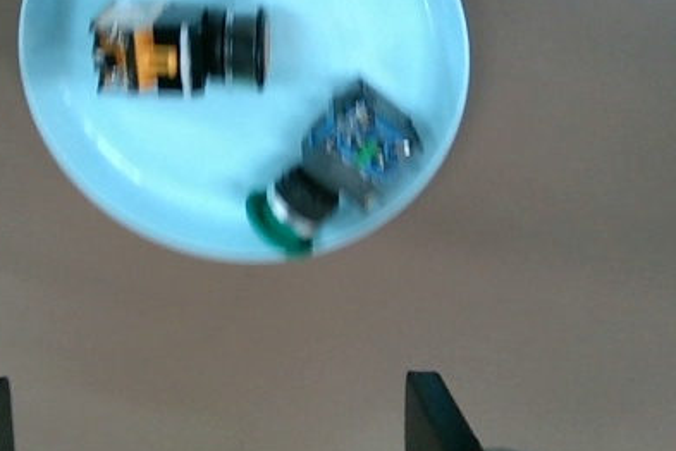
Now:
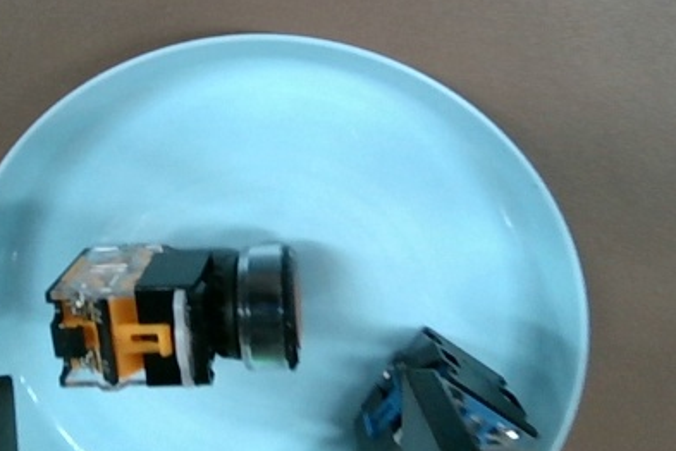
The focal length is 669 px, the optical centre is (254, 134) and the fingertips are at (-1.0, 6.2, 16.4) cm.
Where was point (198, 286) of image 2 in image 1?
[197, 29]
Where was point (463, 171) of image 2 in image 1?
out of view
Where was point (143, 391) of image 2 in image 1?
[154, 102]
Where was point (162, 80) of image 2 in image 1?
out of view
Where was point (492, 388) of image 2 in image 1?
[398, 118]
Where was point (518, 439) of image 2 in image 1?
[410, 155]
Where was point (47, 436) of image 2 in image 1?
[76, 133]
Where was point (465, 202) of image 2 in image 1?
out of view
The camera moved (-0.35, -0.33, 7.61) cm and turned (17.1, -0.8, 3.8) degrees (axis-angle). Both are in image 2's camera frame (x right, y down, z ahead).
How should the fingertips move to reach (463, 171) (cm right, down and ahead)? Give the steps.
In image 1: out of view, so can't triangulate
Depth: about 19.4 cm
Right of the camera = (x - centre x) * depth / focal length = (463 - 254) * 19.4 / 669 = 6.1 cm
Down from the camera = (y - centre y) * depth / focal length = (171 - 134) * 19.4 / 669 = 1.1 cm
From the fingertips = (right, down, depth) - fingertips = (6.1, 1.1, 19.4) - (-1.0, 6.2, 16.4) = (7.1, -5.1, 3.0) cm
Would the fingertips close on that exact spot? no
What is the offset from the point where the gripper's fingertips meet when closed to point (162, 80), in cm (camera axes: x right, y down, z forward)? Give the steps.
In image 1: out of view, so can't triangulate
Depth: about 18.9 cm
Right of the camera = (x - centre x) * depth / focal length = (162 - 254) * 18.9 / 669 = -2.6 cm
Down from the camera = (y - centre y) * depth / focal length = (80 - 134) * 18.9 / 669 = -1.5 cm
From the fingertips = (right, down, depth) - fingertips = (-2.6, -1.5, 18.9) - (-1.0, 6.2, 16.4) = (-1.6, -7.7, 2.5) cm
Would the fingertips close on that exact spot? no
